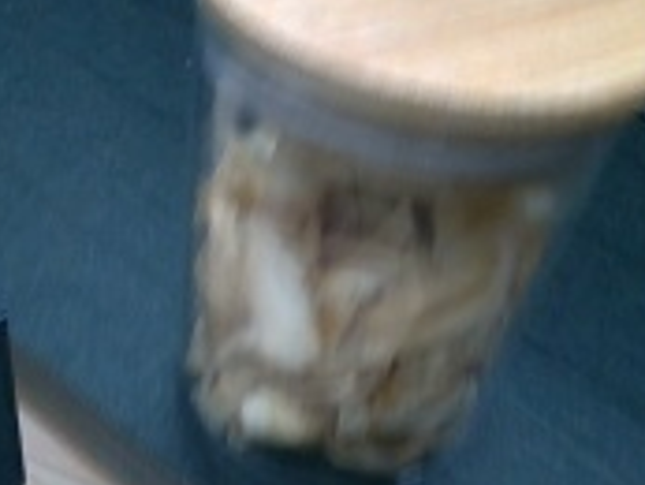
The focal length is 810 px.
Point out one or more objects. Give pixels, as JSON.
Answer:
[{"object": "jar", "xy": [415, 214]}]

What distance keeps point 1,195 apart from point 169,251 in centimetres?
5.3

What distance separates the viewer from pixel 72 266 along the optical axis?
0.218 meters

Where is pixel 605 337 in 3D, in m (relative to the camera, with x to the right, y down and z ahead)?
(0.080, 0.027, 0.231)

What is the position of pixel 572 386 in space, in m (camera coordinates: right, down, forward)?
(0.066, 0.038, 0.214)

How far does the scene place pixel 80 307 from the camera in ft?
0.683

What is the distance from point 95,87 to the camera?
28.7 cm

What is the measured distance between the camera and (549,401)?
0.209 meters

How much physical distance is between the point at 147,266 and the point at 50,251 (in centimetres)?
2.7

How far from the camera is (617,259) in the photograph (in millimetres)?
259

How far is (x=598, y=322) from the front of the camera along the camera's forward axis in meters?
0.236

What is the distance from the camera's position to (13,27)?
308 millimetres

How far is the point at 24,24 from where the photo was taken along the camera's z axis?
1.020 feet

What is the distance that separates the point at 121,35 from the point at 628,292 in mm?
207

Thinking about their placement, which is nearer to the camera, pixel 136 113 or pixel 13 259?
pixel 13 259

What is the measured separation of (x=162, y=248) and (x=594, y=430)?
0.126 m

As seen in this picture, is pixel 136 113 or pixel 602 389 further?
pixel 136 113
